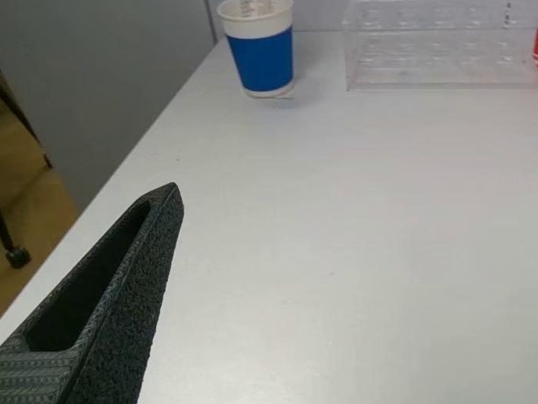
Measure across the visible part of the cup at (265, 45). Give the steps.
Actual size ≈ 6.5 cm
Edge pixels: (231, 49), (292, 42)
Size in pixels = √((292 - 231)² + (49 - 42)²) = 61 px
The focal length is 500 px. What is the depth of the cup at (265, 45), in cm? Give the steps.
Depth = focal length · actual size / size in pixels = 500 · 6.5 / 61 = 53.3 cm
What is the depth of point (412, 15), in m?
0.66
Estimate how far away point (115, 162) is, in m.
1.00
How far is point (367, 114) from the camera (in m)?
0.52
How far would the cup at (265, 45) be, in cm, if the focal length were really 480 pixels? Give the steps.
Depth = focal length · actual size / size in pixels = 480 · 6.5 / 61 = 51.1 cm
